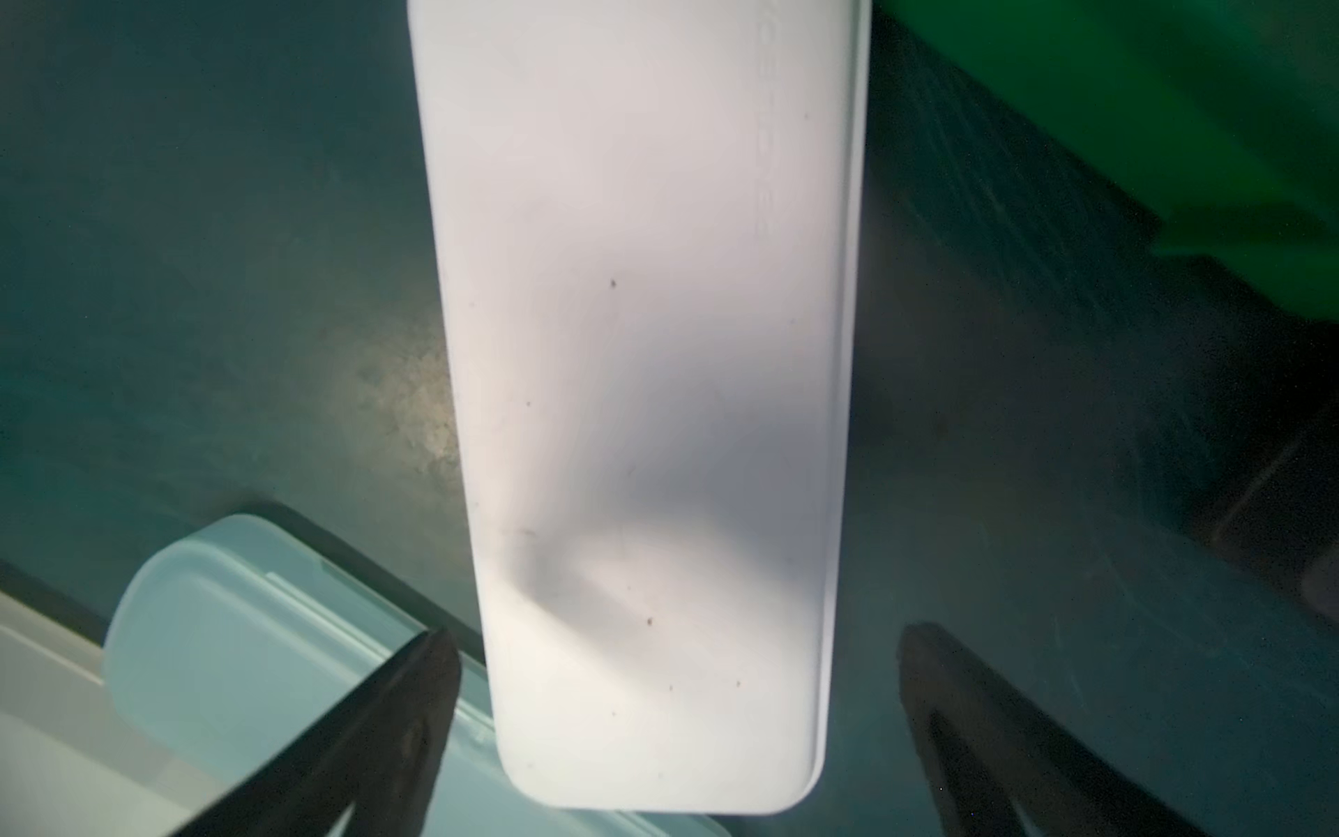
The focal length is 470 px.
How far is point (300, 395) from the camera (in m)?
0.140
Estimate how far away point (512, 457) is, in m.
0.109
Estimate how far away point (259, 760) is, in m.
0.151
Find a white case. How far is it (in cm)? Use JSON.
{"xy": [644, 137], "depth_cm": 9.3}
